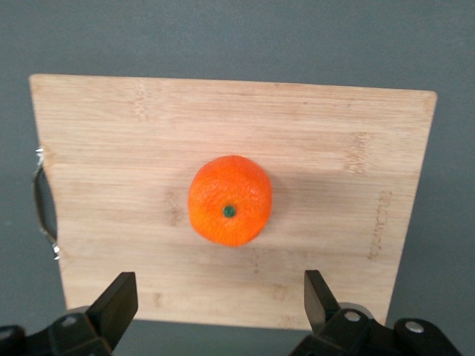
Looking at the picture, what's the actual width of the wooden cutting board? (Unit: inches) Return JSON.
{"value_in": 12.7}
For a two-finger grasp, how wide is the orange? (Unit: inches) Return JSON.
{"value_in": 2.4}
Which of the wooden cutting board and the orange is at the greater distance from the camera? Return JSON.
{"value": "wooden cutting board"}
